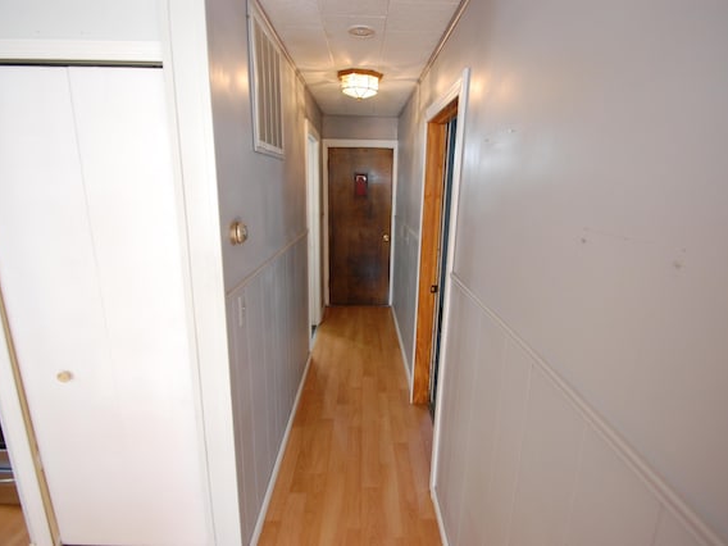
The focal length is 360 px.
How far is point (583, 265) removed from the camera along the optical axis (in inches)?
25.9

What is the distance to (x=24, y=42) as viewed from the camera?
3.77ft

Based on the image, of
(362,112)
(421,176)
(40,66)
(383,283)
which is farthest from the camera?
(383,283)

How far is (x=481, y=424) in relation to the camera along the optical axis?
1.18 m

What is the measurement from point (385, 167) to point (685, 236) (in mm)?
4028

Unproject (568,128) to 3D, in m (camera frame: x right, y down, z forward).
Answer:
(0.42, -0.29, 0.71)

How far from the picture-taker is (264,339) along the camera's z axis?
1767mm

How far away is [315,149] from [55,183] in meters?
2.78

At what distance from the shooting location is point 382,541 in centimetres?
165

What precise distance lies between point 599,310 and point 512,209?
17.3 inches

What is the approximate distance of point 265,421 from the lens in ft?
5.94

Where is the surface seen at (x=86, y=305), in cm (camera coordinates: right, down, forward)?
(-101, 12, 135)

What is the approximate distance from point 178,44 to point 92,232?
703 mm

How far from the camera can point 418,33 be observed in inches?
71.4

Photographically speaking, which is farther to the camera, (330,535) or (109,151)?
(330,535)

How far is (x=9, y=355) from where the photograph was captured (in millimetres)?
1378

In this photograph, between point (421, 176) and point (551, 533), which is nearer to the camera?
point (551, 533)

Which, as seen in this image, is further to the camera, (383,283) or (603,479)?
(383,283)

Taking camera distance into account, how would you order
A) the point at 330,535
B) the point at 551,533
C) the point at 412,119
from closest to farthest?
the point at 551,533 → the point at 330,535 → the point at 412,119

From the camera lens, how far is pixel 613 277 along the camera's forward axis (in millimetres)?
579

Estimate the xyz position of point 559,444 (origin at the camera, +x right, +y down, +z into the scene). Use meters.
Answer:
(0.41, 0.36, 0.73)

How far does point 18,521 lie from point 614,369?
254 centimetres

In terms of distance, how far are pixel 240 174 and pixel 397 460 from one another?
5.94ft
